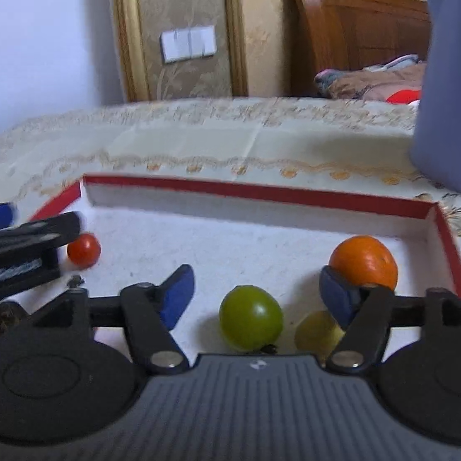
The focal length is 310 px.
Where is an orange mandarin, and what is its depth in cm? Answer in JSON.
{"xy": [363, 262], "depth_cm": 13.8}
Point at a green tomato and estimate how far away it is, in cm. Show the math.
Position in the image: (252, 317)
Edge pixels: (218, 319), (283, 319)
Apparent size = 283 - 218 = 65 px
Real size ≈ 3.1 cm
Depth = focal length * real size / apparent size = 310 * 3.1 / 65 = 14.8 cm
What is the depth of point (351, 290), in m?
0.096
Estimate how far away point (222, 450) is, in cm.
3.5
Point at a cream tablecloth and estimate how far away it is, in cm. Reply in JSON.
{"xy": [225, 140], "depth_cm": 40.1}
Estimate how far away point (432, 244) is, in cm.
19.7
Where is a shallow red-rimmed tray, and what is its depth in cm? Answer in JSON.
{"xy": [266, 193], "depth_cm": 23.2}
